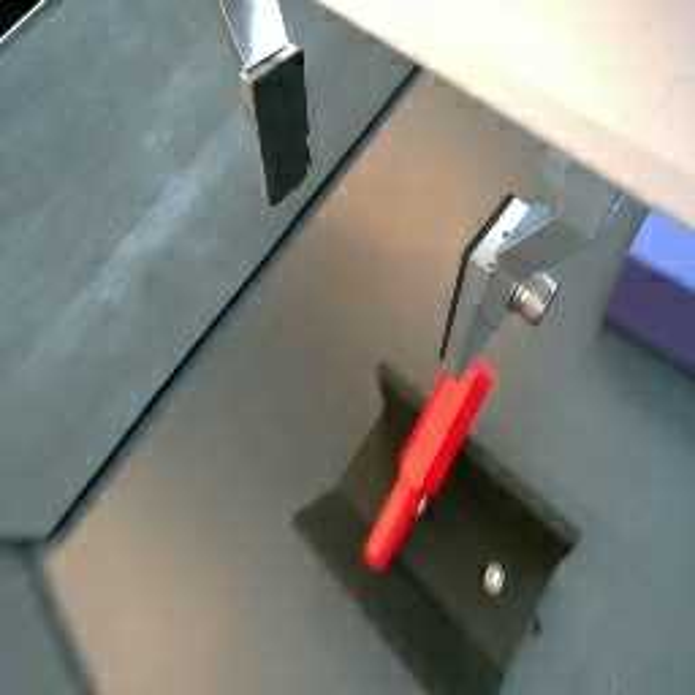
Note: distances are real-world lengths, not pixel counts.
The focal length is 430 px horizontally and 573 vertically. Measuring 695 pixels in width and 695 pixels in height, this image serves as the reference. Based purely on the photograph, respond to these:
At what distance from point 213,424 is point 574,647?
248 millimetres

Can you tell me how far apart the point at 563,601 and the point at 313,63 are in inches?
13.96

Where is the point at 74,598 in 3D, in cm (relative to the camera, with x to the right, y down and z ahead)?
(-18.3, 13.0, 28.8)

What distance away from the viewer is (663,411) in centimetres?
25.1

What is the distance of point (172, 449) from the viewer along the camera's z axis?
315mm

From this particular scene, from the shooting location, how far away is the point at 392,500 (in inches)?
8.90

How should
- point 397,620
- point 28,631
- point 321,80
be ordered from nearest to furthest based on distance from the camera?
point 397,620
point 28,631
point 321,80

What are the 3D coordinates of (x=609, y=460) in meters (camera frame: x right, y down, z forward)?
(0.159, 0.050, 0.247)

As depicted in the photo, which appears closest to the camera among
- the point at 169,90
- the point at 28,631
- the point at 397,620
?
the point at 397,620

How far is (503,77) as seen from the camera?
0.064 meters

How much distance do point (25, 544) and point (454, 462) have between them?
1.025 feet

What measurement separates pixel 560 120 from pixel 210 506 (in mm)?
282

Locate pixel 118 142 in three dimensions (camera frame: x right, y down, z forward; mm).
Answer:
(-168, -116, 318)

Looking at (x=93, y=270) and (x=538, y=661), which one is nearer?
(x=538, y=661)

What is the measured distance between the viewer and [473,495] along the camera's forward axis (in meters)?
0.250

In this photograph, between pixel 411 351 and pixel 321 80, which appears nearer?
pixel 411 351

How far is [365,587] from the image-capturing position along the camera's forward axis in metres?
0.219

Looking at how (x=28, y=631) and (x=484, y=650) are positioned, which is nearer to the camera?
(x=484, y=650)

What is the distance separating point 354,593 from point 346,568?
1.0 cm

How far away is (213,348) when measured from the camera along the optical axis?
341mm

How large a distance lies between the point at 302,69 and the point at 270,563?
0.217 meters

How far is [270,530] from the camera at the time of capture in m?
0.276

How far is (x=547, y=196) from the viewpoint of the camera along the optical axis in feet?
1.067
